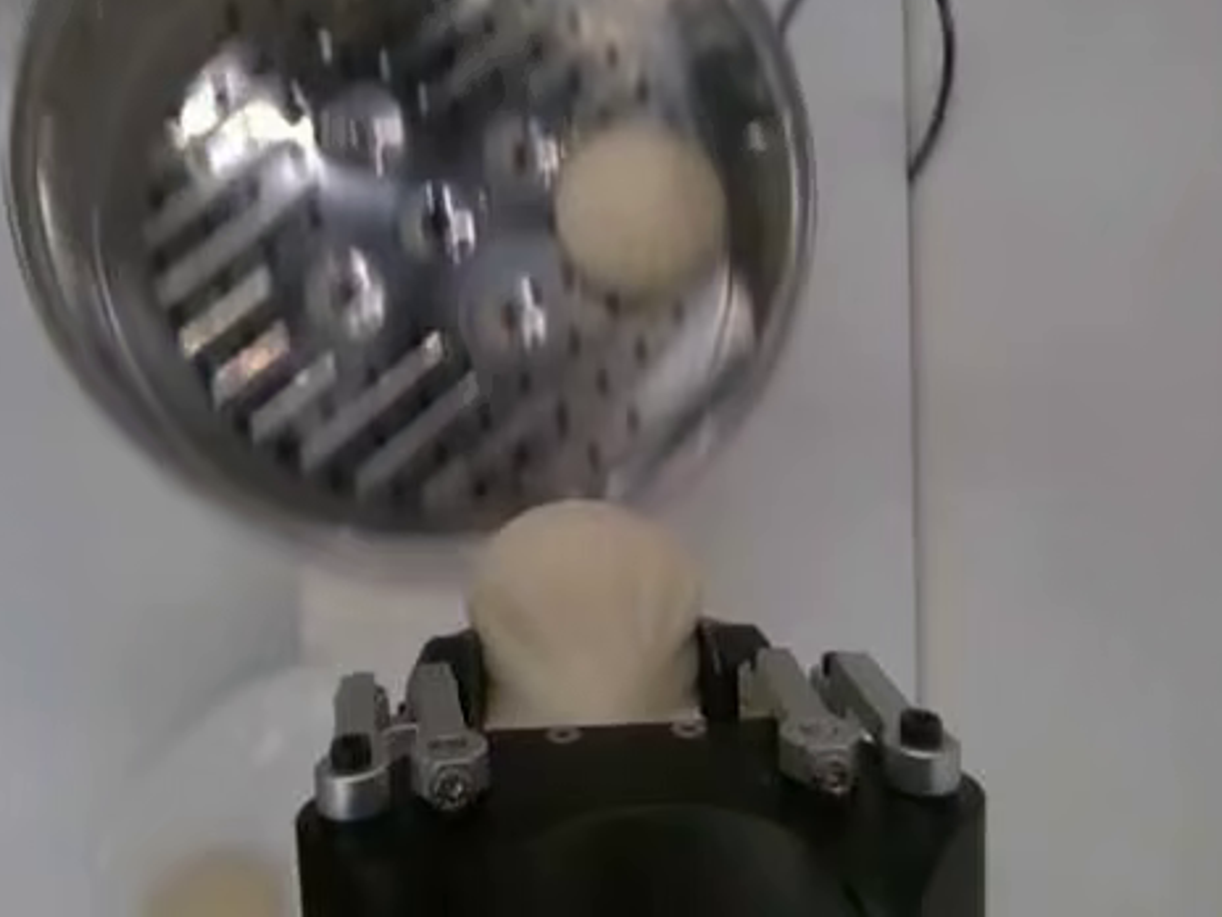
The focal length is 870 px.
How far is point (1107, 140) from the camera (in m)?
0.642
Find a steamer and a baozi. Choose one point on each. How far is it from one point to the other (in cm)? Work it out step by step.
Steamer: at (396, 214), depth ≈ 38.2 cm
Baozi: at (643, 201), depth ≈ 36.7 cm
Difference in the image plane ≈ 10.7 cm
Depth difference = 38.2 - 36.7 = 1.5 cm
Distance = √(difference in the image plane² + depth difference²) = √(10.7² + 1.5²) = 10.8 cm
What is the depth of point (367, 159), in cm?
38.1
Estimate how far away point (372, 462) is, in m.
0.379
